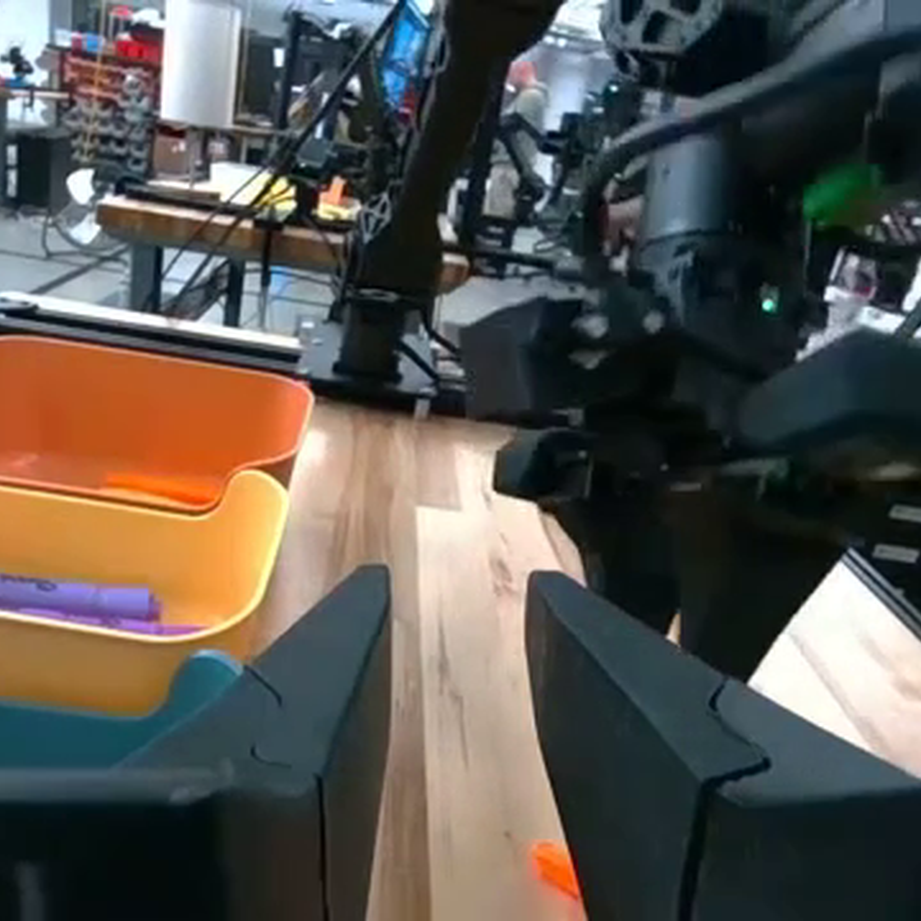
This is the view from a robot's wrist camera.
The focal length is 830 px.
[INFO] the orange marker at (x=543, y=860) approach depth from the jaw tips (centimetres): 14.1
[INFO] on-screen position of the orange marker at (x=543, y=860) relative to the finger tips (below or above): below
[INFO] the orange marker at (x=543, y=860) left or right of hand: right
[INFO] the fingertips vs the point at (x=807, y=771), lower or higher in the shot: higher
